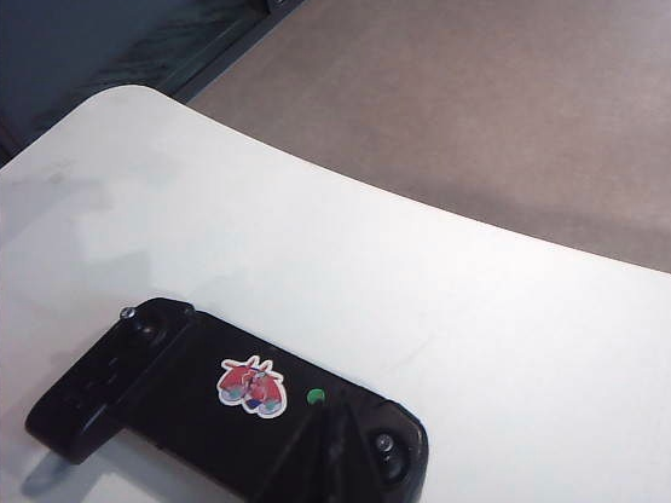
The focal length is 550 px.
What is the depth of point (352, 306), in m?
0.391
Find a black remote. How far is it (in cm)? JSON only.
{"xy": [175, 389], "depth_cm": 32.8}
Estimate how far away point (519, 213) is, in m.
1.382
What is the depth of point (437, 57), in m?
1.814
